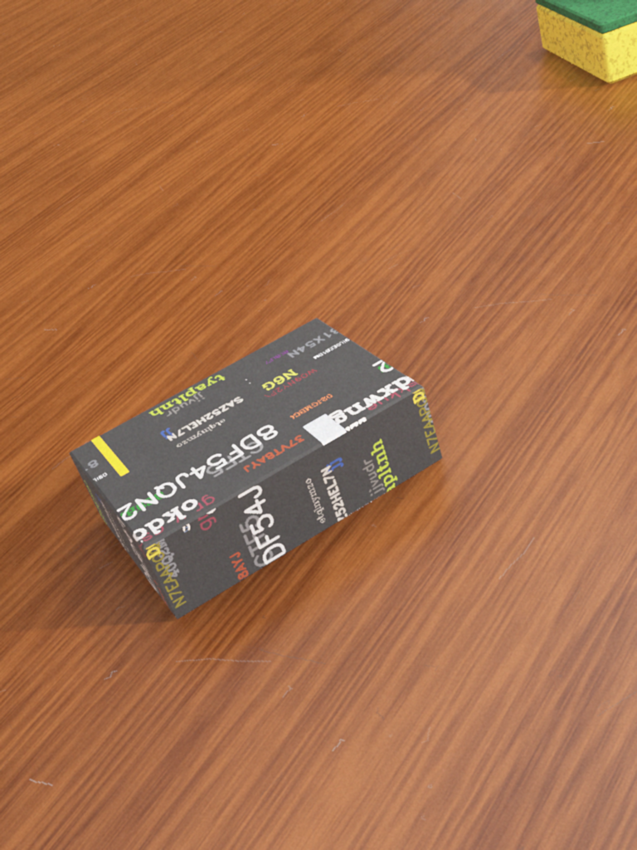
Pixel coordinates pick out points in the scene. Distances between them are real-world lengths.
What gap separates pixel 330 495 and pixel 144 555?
6.3cm

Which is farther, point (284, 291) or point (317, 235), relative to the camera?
point (317, 235)

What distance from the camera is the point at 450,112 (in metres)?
0.634

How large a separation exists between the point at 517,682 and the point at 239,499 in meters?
0.102

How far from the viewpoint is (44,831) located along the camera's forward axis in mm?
304

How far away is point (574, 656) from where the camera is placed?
30.3 centimetres

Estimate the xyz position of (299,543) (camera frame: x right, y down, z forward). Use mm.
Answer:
(-6, 38, 369)

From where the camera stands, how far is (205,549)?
351 millimetres

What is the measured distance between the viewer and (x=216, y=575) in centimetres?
35.7

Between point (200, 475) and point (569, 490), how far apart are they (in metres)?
0.116

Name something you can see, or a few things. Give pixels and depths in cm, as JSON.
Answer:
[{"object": "box", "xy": [256, 461], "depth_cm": 35.9}]

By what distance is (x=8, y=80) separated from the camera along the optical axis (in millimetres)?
962

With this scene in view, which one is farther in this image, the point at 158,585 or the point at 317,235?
the point at 317,235

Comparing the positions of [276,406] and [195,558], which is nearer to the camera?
[195,558]

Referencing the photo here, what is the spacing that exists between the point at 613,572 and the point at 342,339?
0.132 meters

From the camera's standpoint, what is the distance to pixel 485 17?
29.52 inches

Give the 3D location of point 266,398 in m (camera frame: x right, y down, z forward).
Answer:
(-0.018, -0.009, 0.387)

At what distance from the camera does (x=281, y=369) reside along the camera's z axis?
0.400 meters
